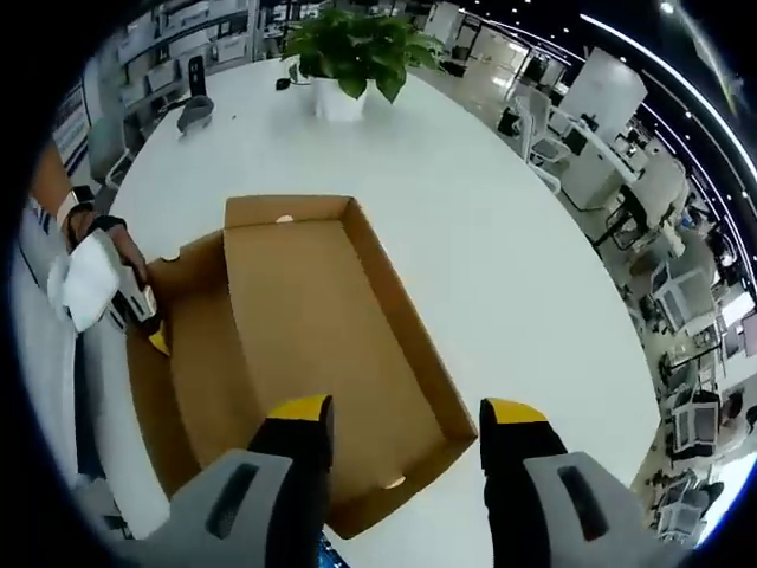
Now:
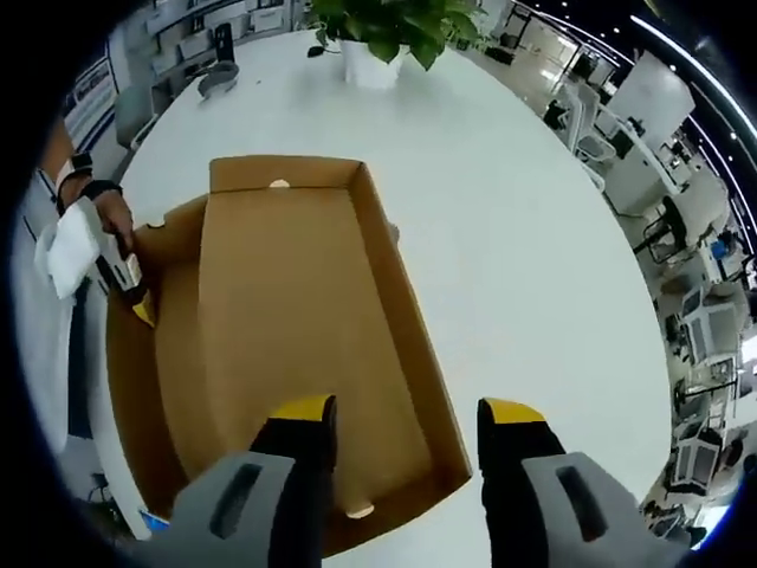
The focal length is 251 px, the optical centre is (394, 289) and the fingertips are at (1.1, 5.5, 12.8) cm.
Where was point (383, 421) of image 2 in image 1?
[400, 408]
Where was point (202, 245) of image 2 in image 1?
[229, 275]
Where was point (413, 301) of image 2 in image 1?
[412, 307]
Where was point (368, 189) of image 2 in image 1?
[361, 220]
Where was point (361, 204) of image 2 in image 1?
[355, 232]
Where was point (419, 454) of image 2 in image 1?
[433, 431]
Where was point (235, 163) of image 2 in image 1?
[247, 202]
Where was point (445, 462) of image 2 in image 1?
[456, 433]
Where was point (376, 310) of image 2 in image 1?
[381, 319]
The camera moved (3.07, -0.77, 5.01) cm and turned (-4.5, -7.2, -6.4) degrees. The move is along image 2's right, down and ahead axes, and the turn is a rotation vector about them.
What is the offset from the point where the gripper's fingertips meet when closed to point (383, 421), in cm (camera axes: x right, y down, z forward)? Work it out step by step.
Match in image 1: (400, 408)
Lens distortion: small
Corrected for the turn = (400, 408) rotated by (4.5, 7.2, 6.4) degrees = (419, 387)
Shift in x = 419 − 383 = 36 px
Pixels from centre = 419 − 394 = 25 px
Depth = (focal length × move right − pixels from centre × move ahead) ÷ shift = (251 × 3.07 − 25 × 5.01) ÷ 36 = (770.57 − 125.25) ÷ 36 = 645.32 ÷ 36 = 17.9 cm
Right of the camera ≈ -0.9 cm
Down from the camera ≈ 10.5 cm
From the fingertips = (right, down, depth) − fingertips = (-0.9, 10.5, 17.9) − (1.1, 5.5, 12.8) = (-2.0, 5.0, 5.1) cm
If I closed now, would that point be between the fingertips? no
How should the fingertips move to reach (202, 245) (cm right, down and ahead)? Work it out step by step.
Match in image 1: (229, 275)
Lens distortion: too large to triangulate
Depth ≈ 15.9 cm
Right of the camera ≈ -15.8 cm
Down from the camera ≈ -3.6 cm
From the fingertips = (right, down, depth) − fingertips = (-15.8, -3.6, 15.9) − (1.1, 5.5, 12.8) = (-16.9, -9.1, 3.1) cm
If I closed now, would that point be between the fingertips? no
